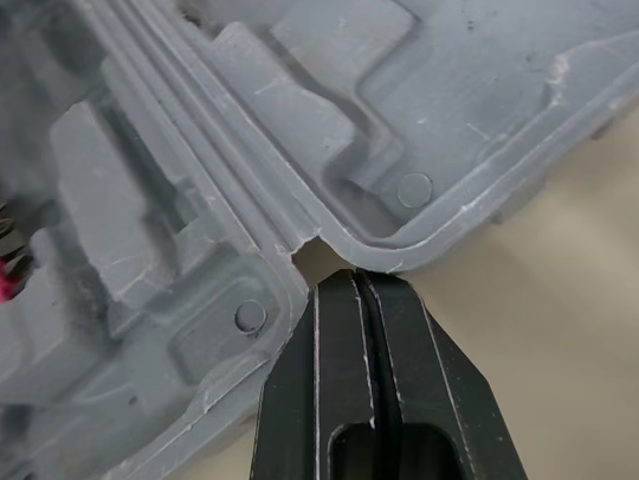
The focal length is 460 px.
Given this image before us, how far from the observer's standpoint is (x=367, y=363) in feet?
0.208

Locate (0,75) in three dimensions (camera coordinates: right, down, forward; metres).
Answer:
(-0.121, -0.062, 0.174)

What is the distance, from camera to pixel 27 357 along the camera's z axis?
110 mm

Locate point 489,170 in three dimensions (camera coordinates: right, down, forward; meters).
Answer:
(0.032, -0.013, 0.089)

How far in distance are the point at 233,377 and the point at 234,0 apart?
110 millimetres

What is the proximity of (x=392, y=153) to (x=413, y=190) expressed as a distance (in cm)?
1.1

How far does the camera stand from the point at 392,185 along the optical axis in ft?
0.352

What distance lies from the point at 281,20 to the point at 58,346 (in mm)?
104

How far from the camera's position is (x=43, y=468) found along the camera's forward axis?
0.117 m

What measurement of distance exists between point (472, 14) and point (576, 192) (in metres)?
0.055

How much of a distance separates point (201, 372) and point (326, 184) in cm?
5.1

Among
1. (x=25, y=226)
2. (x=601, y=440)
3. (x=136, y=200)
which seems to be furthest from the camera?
(x=25, y=226)

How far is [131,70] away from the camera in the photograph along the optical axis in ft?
0.406

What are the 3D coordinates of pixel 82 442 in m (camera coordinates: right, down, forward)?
(-0.061, 0.052, 0.115)

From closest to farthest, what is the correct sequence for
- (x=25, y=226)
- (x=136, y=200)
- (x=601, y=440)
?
(x=601, y=440) → (x=136, y=200) → (x=25, y=226)

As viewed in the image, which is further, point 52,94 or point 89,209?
point 52,94

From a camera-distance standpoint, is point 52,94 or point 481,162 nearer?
point 481,162

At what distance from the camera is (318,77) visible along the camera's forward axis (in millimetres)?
119

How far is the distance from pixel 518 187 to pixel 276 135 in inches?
2.08

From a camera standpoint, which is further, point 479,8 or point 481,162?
point 479,8

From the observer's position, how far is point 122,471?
0.098 metres

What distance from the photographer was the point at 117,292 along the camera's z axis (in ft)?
0.352

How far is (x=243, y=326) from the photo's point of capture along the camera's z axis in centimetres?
10.2
